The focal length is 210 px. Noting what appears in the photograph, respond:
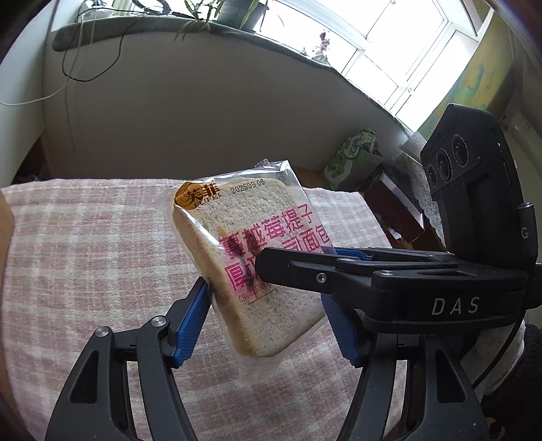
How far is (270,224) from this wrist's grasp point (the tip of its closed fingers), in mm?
39

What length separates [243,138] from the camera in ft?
2.12

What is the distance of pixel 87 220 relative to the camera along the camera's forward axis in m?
0.16

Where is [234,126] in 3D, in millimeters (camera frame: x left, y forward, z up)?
(102, 595, 309)

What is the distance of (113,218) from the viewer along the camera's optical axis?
0.577ft

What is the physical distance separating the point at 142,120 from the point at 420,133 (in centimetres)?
123.8

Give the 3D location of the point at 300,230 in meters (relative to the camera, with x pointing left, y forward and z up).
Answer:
(-0.020, 0.121, -0.003)

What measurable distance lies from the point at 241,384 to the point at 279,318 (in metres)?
0.10

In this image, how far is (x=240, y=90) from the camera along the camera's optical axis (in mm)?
496

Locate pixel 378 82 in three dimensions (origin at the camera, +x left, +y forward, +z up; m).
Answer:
(-0.985, 1.320, 1.264)

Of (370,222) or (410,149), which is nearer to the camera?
(370,222)

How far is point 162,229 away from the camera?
196 millimetres

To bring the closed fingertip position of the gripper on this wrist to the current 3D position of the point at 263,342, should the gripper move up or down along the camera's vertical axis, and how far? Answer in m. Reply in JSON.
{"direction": "down", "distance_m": 0.025}

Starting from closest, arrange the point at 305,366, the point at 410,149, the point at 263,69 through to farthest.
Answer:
the point at 305,366
the point at 263,69
the point at 410,149

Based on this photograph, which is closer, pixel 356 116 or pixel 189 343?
pixel 189 343

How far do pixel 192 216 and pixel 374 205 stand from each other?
859 millimetres

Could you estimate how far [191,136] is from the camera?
0.56 m

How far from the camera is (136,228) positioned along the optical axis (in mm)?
183

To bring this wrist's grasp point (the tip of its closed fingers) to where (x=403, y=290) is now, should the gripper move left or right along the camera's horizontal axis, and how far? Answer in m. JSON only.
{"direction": "right", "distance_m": 0.038}

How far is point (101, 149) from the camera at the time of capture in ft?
1.47

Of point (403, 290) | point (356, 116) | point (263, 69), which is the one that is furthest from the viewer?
point (356, 116)

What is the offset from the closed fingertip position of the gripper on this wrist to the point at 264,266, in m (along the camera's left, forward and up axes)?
(0.001, -0.030, 0.015)

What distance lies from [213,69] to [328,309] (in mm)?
576

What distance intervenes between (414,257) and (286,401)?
16.5 centimetres

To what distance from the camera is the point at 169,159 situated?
0.60m

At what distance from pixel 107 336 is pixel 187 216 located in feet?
0.23

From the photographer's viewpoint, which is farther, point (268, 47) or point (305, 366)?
point (268, 47)
